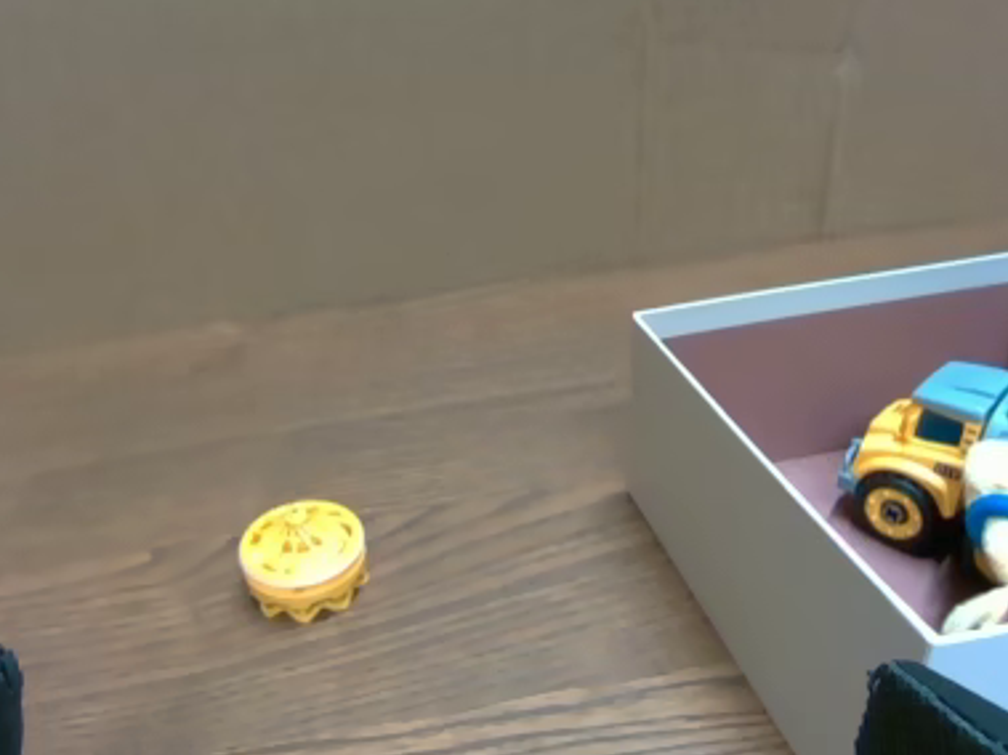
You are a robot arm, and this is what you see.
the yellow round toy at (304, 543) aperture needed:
4.9 cm
